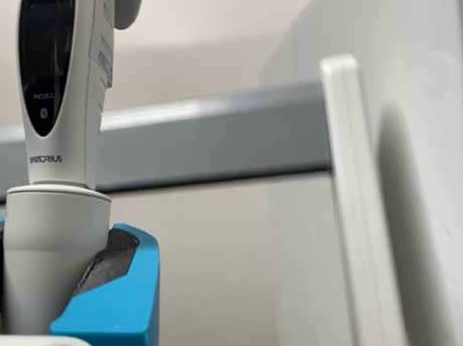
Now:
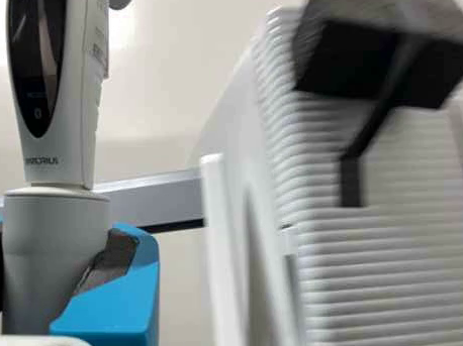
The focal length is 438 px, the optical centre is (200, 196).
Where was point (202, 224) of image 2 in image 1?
[325, 170]
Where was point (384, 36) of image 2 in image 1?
out of view
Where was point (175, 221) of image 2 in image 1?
[283, 165]
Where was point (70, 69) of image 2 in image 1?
moved
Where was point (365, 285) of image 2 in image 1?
out of view
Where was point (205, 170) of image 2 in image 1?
[329, 86]
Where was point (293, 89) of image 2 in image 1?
out of view
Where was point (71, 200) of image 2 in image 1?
moved
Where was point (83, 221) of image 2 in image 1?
moved
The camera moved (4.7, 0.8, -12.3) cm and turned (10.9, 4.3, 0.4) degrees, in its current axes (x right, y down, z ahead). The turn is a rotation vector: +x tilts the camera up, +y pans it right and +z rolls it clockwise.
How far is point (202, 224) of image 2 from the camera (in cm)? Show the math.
In image 1: (325, 170)
Lens distortion: small
Corrected for the turn = (325, 170) rotated by (-10.9, -4.3, -0.4) degrees = (291, 253)
Shift in x = 291 - 202 = 89 px
Pixels from centre = 291 - 200 = 91 px
Depth = (focal length * move right - pixels from centre * move ahead) / shift = (438 * 4.7 - 91 * (-12.3)) / 89 = (2058.6 - (-1119.3)) / 89 = 3177.9 / 89 = 35.7 cm
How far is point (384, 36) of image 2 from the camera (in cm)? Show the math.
In image 1: out of view, so can't triangulate
Depth by eye: about 25.5 cm
